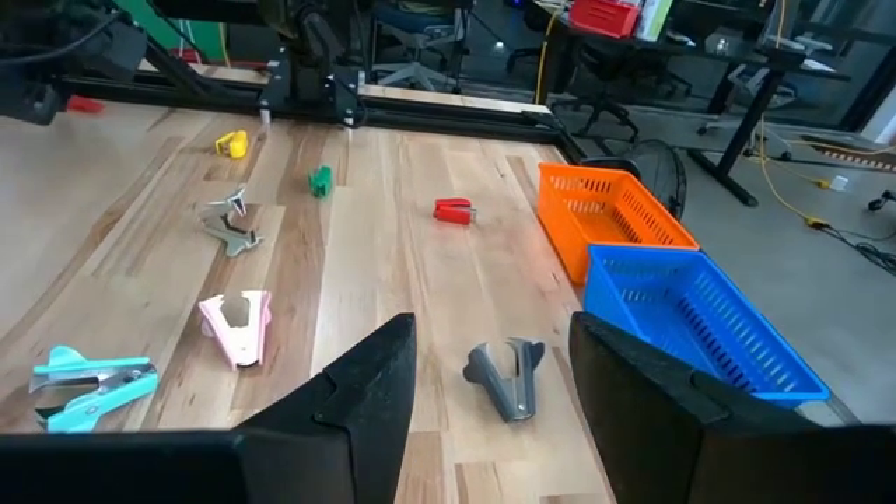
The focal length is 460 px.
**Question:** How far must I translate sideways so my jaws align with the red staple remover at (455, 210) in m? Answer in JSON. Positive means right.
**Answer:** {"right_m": -0.013}

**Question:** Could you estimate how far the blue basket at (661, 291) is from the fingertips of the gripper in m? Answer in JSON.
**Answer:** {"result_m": 0.351}

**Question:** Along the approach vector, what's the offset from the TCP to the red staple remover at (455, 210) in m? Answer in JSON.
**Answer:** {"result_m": 0.360}

